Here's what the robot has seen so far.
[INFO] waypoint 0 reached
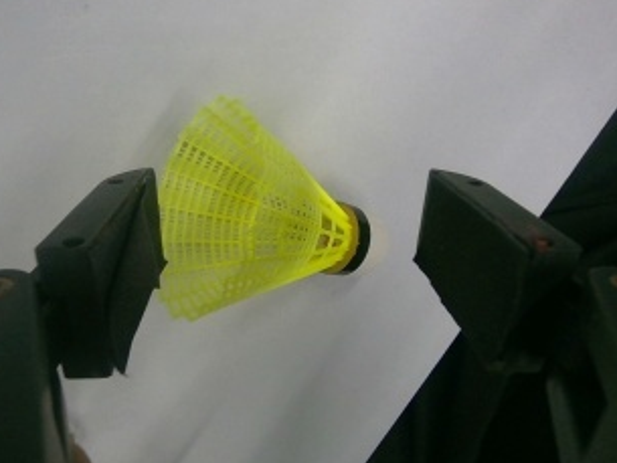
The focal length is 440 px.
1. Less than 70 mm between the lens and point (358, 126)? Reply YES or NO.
NO
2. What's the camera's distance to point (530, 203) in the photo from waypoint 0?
The range from the camera to point (530, 203) in the photo from waypoint 0 is 213 mm.
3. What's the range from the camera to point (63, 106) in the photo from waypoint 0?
The camera sees point (63, 106) in the photo from waypoint 0 at a depth of 133 mm.
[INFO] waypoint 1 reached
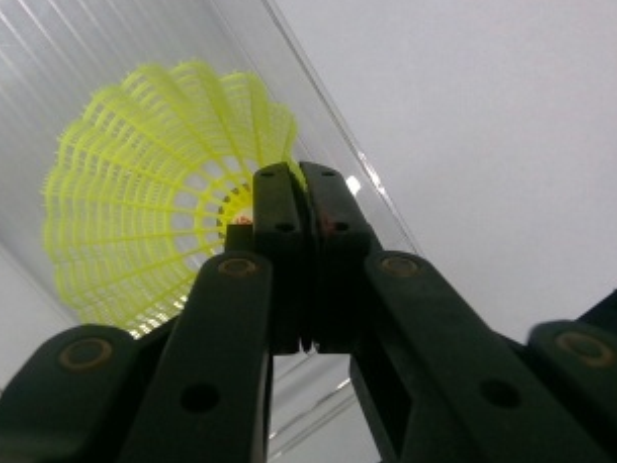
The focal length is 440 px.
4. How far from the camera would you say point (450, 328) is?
The camera is separated from point (450, 328) by 66 mm.
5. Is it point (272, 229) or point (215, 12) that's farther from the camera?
Looking at point (272, 229) and point (215, 12), the one further back is point (215, 12).
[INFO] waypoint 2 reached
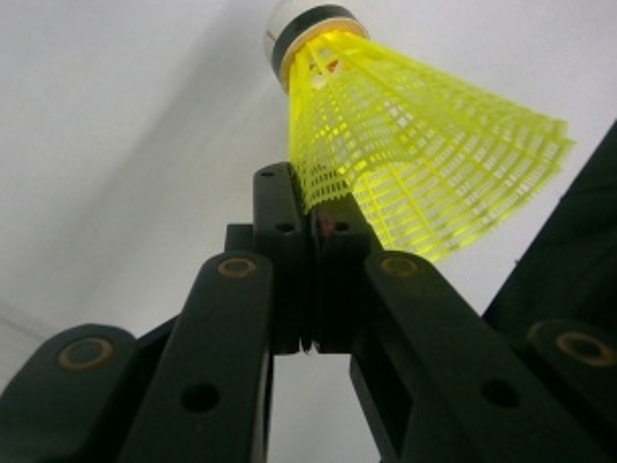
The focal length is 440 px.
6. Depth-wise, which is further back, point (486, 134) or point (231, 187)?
Of point (486, 134) and point (231, 187), the more distant from the viewpoint is point (231, 187).
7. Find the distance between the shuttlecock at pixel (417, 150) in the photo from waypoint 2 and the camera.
Relative to the camera, the shuttlecock at pixel (417, 150) in the photo from waypoint 2 sits at a depth of 103 mm.
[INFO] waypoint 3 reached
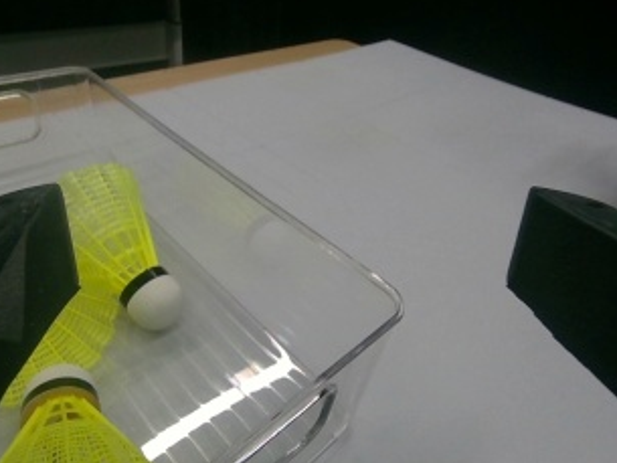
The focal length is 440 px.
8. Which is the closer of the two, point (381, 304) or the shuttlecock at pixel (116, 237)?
Of the two, point (381, 304) and the shuttlecock at pixel (116, 237), the one nearest the camera is point (381, 304).
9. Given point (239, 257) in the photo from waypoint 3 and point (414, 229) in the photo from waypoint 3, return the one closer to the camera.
Comparing point (239, 257) in the photo from waypoint 3 and point (414, 229) in the photo from waypoint 3, the smaller distance from the camera belongs to point (239, 257) in the photo from waypoint 3.
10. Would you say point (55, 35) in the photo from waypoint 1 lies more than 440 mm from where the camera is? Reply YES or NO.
NO
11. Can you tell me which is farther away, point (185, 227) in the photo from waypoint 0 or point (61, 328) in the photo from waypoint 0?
Comparing how far point (185, 227) in the photo from waypoint 0 and point (61, 328) in the photo from waypoint 0 are from the camera, the farther is point (185, 227) in the photo from waypoint 0.
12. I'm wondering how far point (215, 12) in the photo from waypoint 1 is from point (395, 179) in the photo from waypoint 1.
The actual distance between point (395, 179) in the photo from waypoint 1 and point (215, 12) in the photo from waypoint 1 is close to 126 mm.
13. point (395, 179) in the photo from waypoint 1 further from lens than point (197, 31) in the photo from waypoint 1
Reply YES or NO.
YES
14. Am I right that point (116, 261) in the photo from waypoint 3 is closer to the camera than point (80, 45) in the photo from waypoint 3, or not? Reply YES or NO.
YES
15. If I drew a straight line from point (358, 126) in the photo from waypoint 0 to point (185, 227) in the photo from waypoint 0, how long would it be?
Going straight from point (358, 126) in the photo from waypoint 0 to point (185, 227) in the photo from waypoint 0 covers 77 mm.
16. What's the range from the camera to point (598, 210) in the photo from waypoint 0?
Point (598, 210) in the photo from waypoint 0 lies at roughly 293 mm from the camera.
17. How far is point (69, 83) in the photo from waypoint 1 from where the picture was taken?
In camera coordinates, point (69, 83) in the photo from waypoint 1 has a depth of 190 mm.
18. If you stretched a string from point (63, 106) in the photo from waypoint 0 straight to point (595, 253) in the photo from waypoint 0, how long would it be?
Measured in 3D, the distance from point (63, 106) in the photo from waypoint 0 to point (595, 253) in the photo from waypoint 0 is 305 mm.
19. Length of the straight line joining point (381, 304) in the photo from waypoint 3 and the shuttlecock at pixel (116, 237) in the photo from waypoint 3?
The vector from point (381, 304) in the photo from waypoint 3 to the shuttlecock at pixel (116, 237) in the photo from waypoint 3 has a length of 129 mm.
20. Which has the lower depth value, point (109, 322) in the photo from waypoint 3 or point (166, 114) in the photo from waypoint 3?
Between point (109, 322) in the photo from waypoint 3 and point (166, 114) in the photo from waypoint 3, the one that comes first in depth is point (109, 322) in the photo from waypoint 3.
